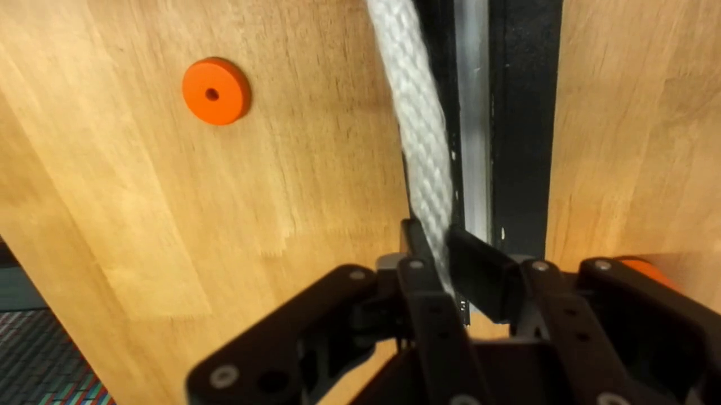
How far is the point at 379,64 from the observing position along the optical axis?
0.229 m

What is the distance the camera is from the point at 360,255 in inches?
11.83

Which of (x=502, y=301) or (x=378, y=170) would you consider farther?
(x=378, y=170)

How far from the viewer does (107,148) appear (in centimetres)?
26.9

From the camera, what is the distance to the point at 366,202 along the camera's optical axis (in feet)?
0.907

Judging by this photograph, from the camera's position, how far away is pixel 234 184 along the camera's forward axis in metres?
0.277

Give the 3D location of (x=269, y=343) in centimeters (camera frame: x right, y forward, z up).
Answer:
(-2.1, 9.2, -3.1)

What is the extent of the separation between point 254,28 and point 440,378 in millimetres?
209

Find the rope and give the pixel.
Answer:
(419, 130)

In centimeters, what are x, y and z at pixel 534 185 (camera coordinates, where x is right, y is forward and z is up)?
(8.1, 19.5, 0.9)

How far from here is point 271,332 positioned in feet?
0.313

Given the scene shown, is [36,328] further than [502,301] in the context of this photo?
Yes

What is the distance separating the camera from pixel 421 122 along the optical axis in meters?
0.146

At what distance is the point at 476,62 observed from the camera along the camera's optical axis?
0.169 metres

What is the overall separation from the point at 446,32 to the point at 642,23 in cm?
12.0

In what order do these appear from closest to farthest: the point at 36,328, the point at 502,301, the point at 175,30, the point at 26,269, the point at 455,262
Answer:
the point at 502,301
the point at 455,262
the point at 175,30
the point at 26,269
the point at 36,328

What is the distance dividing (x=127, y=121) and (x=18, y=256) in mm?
169

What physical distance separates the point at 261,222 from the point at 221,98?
0.093 meters
